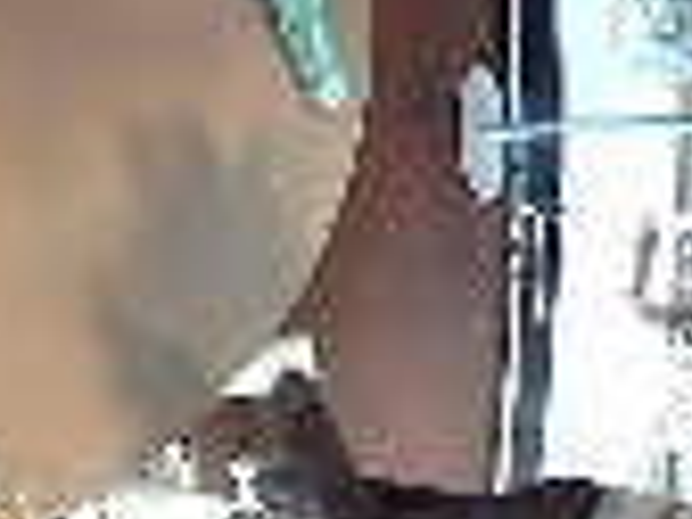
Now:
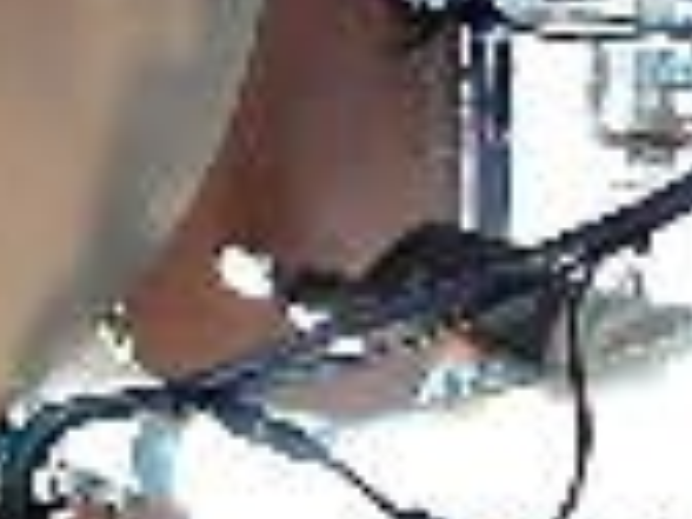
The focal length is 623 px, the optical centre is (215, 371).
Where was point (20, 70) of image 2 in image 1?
[135, 182]
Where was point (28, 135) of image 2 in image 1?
[134, 245]
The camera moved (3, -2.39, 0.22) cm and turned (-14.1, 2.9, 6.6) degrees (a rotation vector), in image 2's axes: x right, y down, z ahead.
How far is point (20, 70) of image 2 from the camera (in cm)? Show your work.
Same point in image 1: (135, 182)
Lens distortion: too large to triangulate
Depth by eye: about 36.2 cm
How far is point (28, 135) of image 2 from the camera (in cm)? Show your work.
Same point in image 1: (134, 245)
Lens distortion: too large to triangulate
Depth by eye: about 38.0 cm
